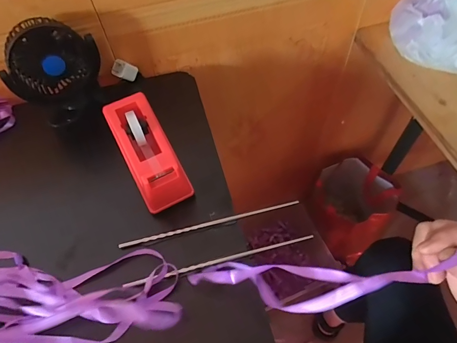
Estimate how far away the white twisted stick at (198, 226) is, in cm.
39.7
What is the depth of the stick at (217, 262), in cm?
37.3
